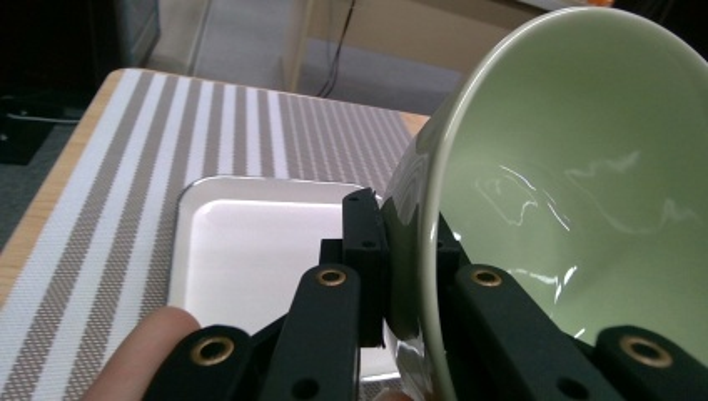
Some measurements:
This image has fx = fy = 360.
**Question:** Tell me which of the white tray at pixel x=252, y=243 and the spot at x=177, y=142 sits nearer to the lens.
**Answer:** the white tray at pixel x=252, y=243

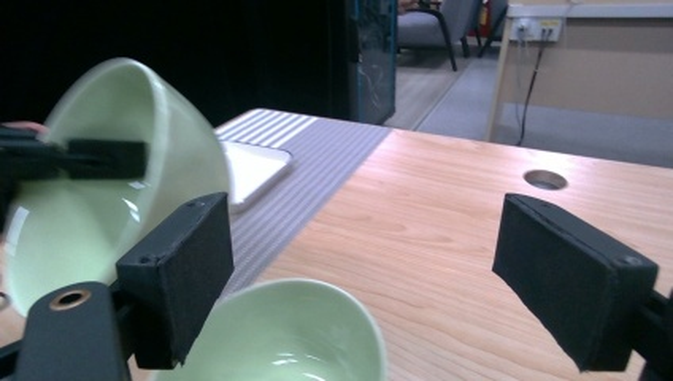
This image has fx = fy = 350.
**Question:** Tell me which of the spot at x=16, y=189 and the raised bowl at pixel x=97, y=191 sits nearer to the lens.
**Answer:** the spot at x=16, y=189

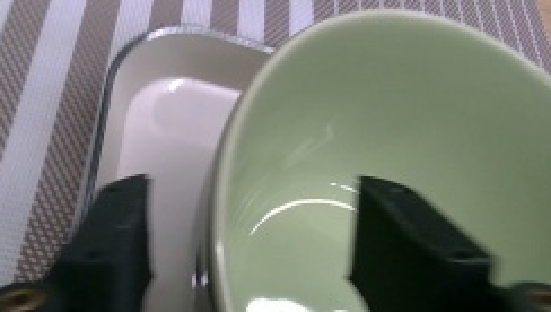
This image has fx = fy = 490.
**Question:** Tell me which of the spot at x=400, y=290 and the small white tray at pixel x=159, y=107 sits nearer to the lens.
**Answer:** the spot at x=400, y=290

